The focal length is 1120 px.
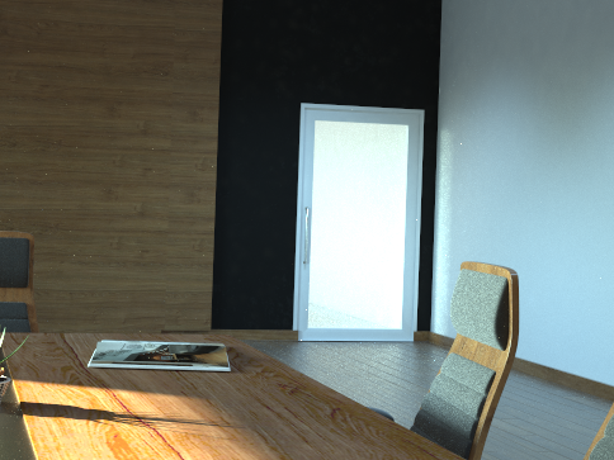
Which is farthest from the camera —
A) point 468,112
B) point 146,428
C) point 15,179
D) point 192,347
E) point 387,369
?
point 468,112

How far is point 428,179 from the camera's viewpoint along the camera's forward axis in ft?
34.8

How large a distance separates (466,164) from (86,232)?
338 cm

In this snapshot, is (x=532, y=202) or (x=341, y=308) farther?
(x=341, y=308)

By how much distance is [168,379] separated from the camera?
114 inches

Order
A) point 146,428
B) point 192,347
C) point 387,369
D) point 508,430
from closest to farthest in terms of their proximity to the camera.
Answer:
point 146,428 → point 192,347 → point 508,430 → point 387,369

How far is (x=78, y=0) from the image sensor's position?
946cm

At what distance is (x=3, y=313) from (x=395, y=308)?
683 centimetres

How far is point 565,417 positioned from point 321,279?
143 inches

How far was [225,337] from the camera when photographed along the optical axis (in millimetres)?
3833

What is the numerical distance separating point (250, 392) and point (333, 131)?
7.68m

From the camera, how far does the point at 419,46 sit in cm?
1054

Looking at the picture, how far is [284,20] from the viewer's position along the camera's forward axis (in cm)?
1013

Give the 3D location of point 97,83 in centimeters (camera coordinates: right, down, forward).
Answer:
(-181, -127, 954)

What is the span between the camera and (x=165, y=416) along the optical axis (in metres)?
2.42

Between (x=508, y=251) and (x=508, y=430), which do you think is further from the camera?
(x=508, y=251)

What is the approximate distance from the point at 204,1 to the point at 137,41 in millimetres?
701

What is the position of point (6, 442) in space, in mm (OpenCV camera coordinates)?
(-568, 404, 2104)

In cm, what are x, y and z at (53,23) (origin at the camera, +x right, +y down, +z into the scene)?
(-216, -177, 941)

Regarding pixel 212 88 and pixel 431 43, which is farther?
pixel 431 43

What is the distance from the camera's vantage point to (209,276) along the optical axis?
390 inches

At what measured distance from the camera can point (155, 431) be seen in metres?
2.26

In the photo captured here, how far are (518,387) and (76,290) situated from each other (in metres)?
3.77
